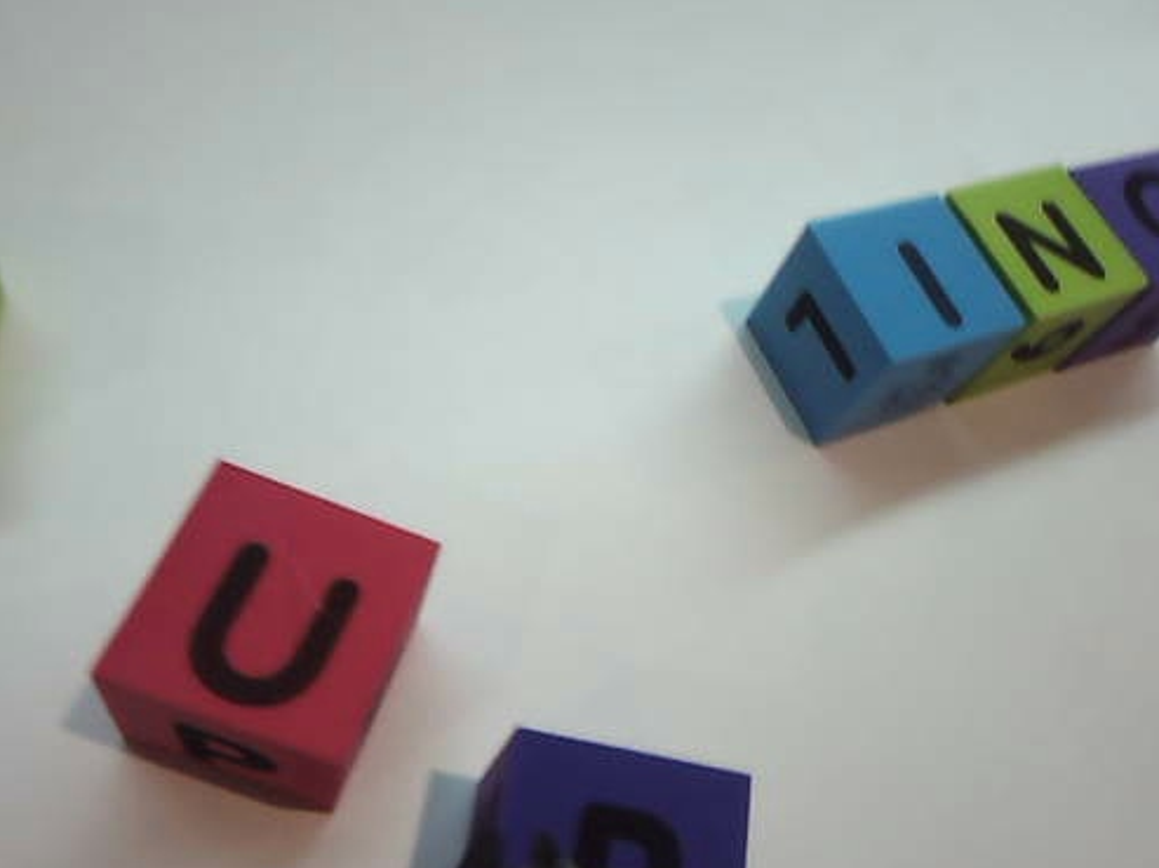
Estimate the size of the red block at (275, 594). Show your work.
Actual size ~ 6.9 cm
Edges: (198, 772), (318, 498)
Size in the image = sqrt((318 - 198)**2 + (772 - 498)**2) = 299 px
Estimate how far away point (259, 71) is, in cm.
34.8
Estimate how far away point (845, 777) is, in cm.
28.2
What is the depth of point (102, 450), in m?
0.273
